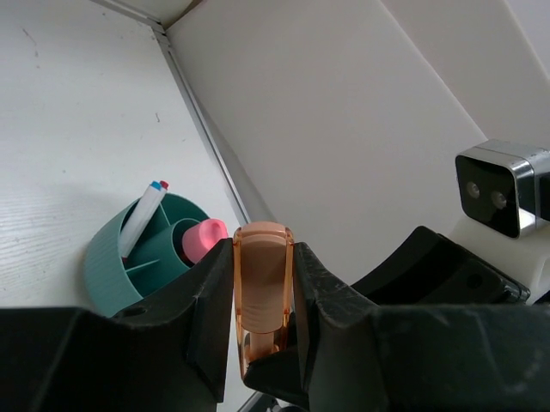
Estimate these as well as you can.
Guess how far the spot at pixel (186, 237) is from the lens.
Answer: roughly 0.343 meters
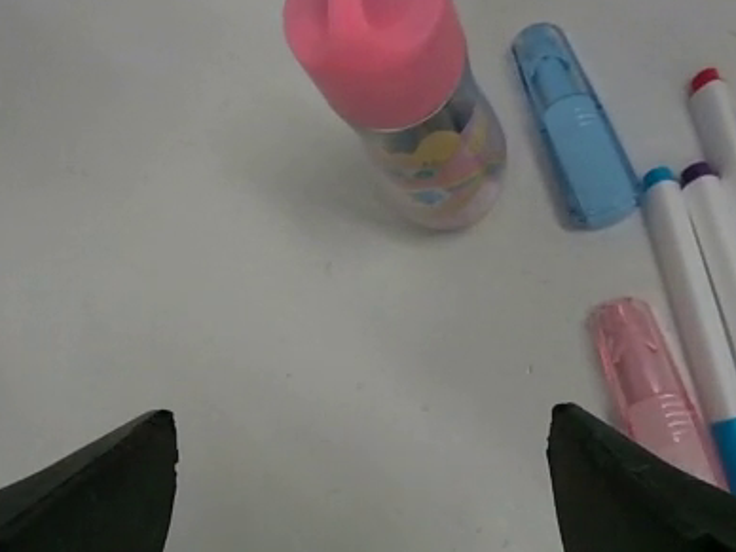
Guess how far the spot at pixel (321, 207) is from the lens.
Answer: roughly 0.310 meters
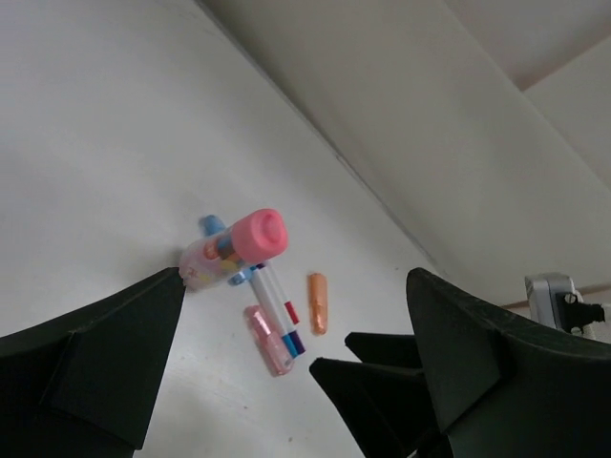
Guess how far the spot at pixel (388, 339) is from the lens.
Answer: roughly 0.316 meters
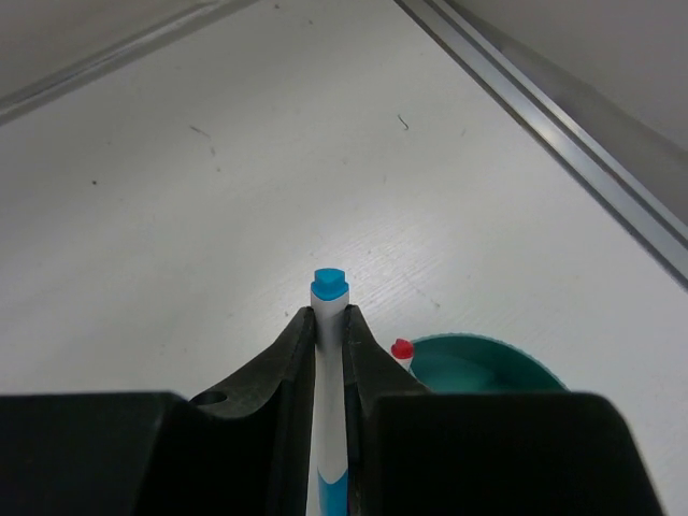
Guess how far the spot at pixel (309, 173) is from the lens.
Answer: roughly 0.394 meters
